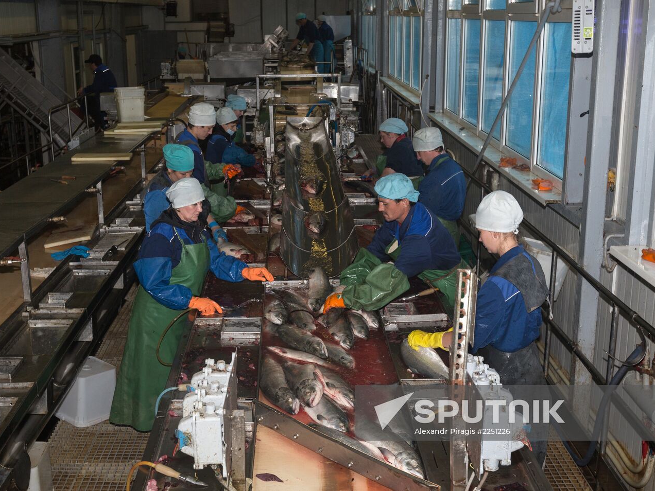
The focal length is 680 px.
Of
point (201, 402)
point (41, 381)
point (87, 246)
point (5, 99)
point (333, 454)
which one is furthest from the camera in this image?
point (5, 99)

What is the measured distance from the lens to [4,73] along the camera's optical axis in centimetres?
1025

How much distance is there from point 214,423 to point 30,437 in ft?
5.48

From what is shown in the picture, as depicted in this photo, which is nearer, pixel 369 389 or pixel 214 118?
pixel 369 389

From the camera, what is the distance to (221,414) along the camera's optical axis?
7.16ft

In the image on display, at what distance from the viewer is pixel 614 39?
3797 millimetres

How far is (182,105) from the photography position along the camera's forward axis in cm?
806

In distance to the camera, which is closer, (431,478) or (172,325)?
(431,478)

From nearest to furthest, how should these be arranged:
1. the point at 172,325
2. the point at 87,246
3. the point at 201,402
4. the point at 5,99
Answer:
the point at 201,402 → the point at 172,325 → the point at 87,246 → the point at 5,99

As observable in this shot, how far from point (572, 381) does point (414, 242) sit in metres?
1.46

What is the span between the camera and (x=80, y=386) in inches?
181

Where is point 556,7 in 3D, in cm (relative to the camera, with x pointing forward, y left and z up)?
(420, -143, 148)

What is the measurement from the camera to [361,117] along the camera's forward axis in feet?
49.9

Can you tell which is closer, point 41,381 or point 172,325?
point 41,381

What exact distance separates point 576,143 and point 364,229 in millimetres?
1750

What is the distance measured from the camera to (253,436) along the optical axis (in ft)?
8.74

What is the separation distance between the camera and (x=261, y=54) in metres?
11.2

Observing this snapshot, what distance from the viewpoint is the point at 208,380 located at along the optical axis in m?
2.34

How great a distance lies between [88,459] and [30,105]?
7818mm

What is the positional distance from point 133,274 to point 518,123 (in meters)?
3.63

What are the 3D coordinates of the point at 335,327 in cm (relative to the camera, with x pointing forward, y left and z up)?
(353, -4, -43)

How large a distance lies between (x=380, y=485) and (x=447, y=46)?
6.99 meters

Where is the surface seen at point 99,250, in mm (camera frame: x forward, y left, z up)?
(5195, 1751, -38)
